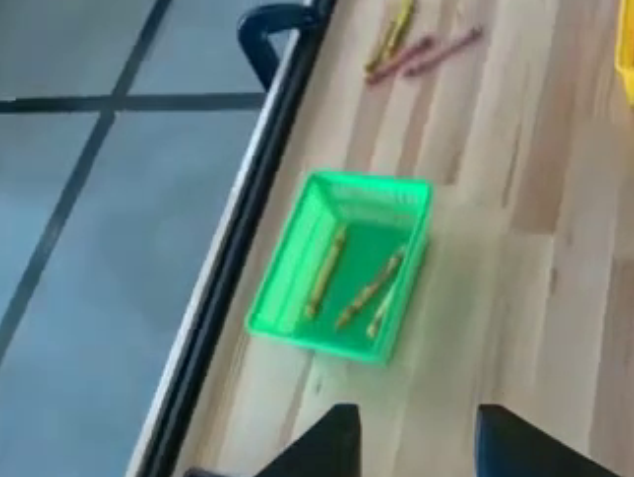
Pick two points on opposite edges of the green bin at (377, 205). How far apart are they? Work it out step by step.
Real size ≈ 11.7 cm
Opposite edges: (280, 239), (414, 280)
Size in pixels = √((414 − 280)² + (280 − 239)²) = 140 px
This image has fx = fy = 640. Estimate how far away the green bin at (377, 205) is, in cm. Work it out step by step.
Depth = focal length × real size ÷ size in pixels = 640 × 11.7 ÷ 140 = 53.5 cm
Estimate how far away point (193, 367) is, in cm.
55.0
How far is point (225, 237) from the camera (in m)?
0.596
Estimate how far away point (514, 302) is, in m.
0.500
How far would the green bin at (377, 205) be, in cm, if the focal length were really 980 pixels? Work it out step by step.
Depth = focal length × real size ÷ size in pixels = 980 × 11.7 ÷ 140 = 81.9 cm
